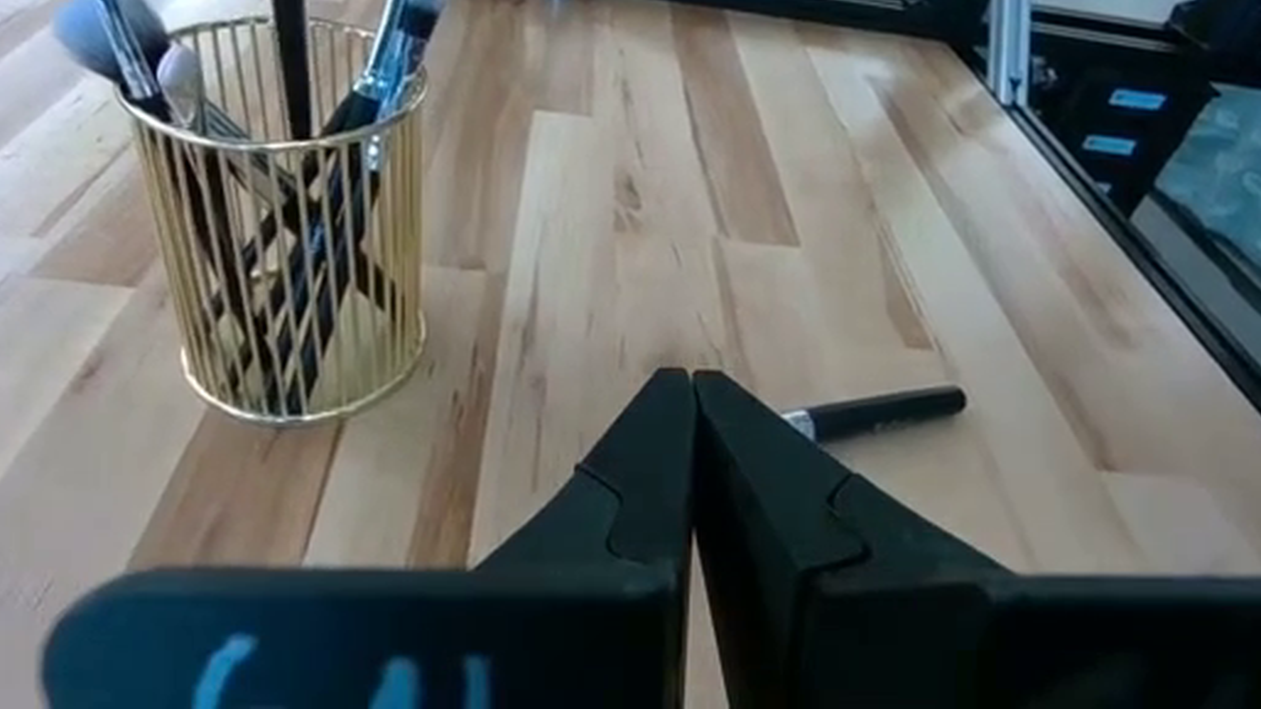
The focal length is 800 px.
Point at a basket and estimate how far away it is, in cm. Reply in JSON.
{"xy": [288, 214], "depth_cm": 21.1}
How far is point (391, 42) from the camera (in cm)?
22.3
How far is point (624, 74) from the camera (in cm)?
48.2
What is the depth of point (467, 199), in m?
0.36
